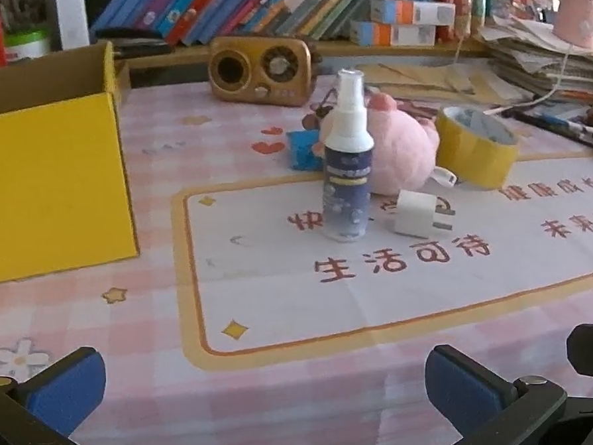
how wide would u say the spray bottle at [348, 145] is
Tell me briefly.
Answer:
Width-wise, the spray bottle at [348, 145] comes in at 1.2 inches.
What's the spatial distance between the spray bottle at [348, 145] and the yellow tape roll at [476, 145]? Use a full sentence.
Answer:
The straight-line distance between the spray bottle at [348, 145] and the yellow tape roll at [476, 145] is 6.1 inches.
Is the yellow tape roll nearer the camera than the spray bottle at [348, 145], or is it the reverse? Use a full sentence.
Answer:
Comparing the yellow tape roll with the spray bottle at [348, 145], the nearer to the camera is the spray bottle.
